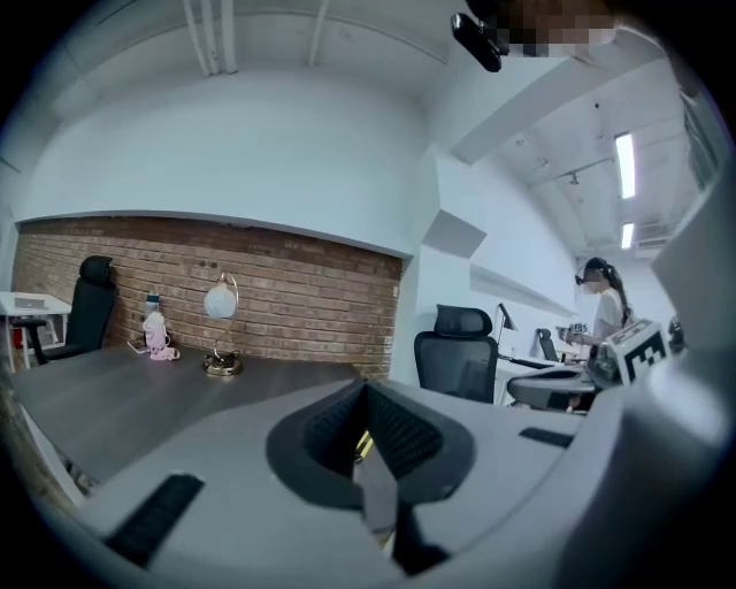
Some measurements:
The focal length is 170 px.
The real-world distance between the surface at x=442, y=236 and the surface at x=368, y=281 is approximately 495 mm.
The camera sees the surface at x=254, y=287 at a depth of 799 mm.
In camera coordinates, the surface at x=368, y=281 has a depth of 1014 mm.
The distance between the lens and the surface at x=386, y=351 is 1038 mm.
Seen from the camera, the surface at x=375, y=173 lies at a depth of 907 mm.
